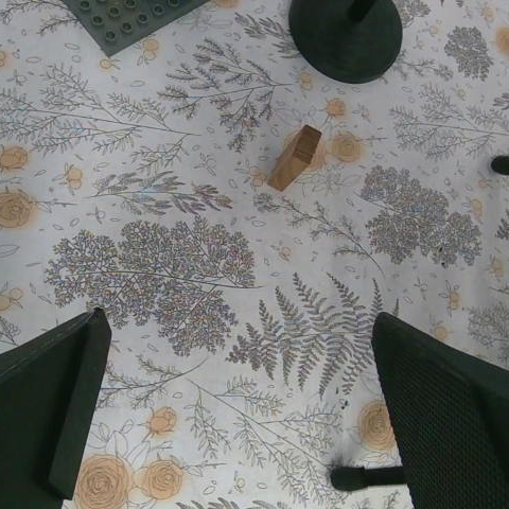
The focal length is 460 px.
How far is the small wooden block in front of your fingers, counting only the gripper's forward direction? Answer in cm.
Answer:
18.5
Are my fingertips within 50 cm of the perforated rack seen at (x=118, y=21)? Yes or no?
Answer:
yes
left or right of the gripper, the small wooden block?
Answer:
right
